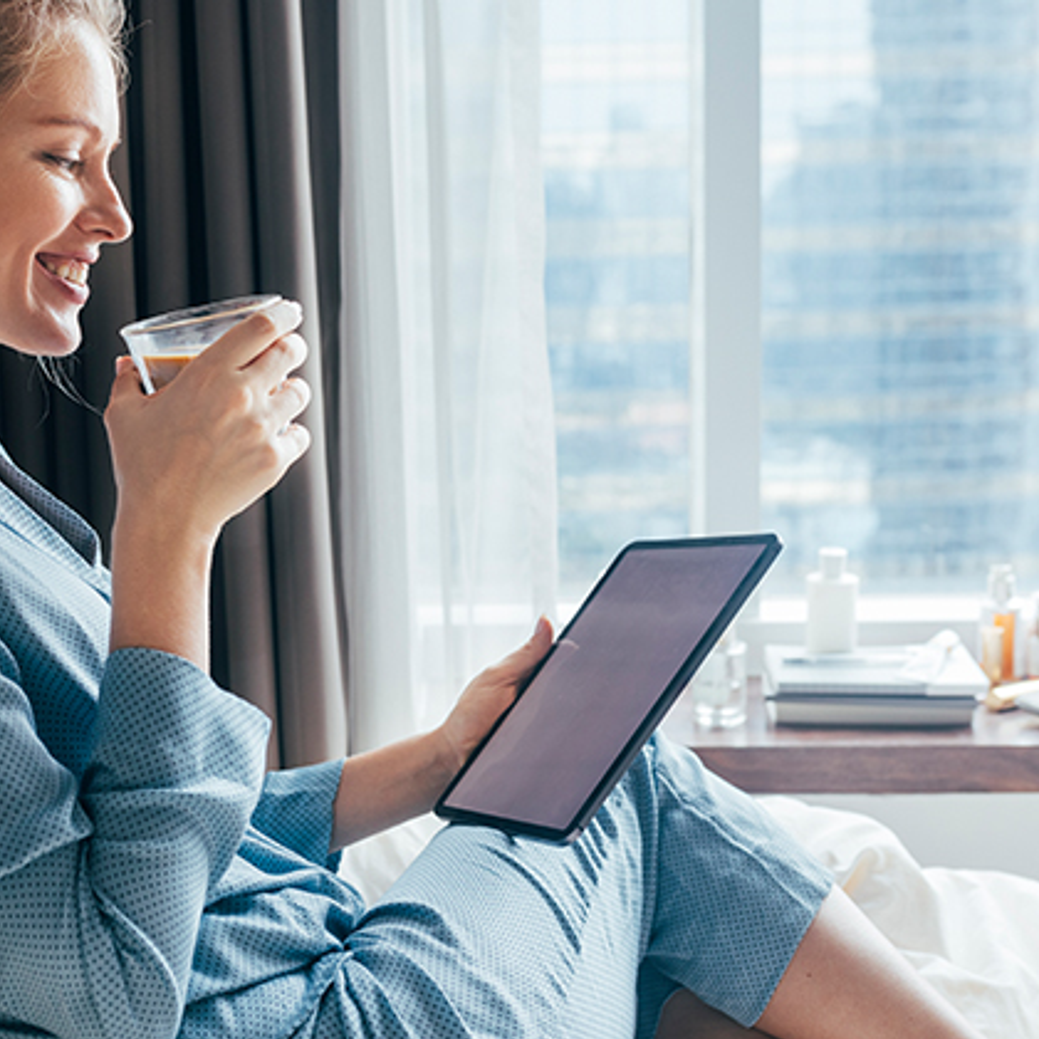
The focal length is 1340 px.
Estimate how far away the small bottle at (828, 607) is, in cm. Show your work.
Edge pixels: (832, 547), (831, 653)
Physical span ≈ 15.4 cm
Span in pixels = √((832 - 831)² + (653 - 547)²) = 106 px
Depth = focal length × physical span / span in pixels = 1340 × 15.4 / 106 = 194.7 cm
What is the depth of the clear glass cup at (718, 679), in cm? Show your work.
Edge pixels: (732, 627), (732, 729)
Physical span ≈ 14.3 cm
Span in pixels = 729 - 627 = 102 px
Depth = focal length × physical span / span in pixels = 1340 × 14.3 / 102 = 187.9 cm
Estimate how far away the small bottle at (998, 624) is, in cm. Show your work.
Edge pixels: (997, 563), (1001, 684)
Physical span ≈ 17.9 cm
Span in pixels = √((1001 - 997)² + (684 - 563)²) = 121 px
Depth = focal length × physical span / span in pixels = 1340 × 17.9 / 121 = 198.2 cm
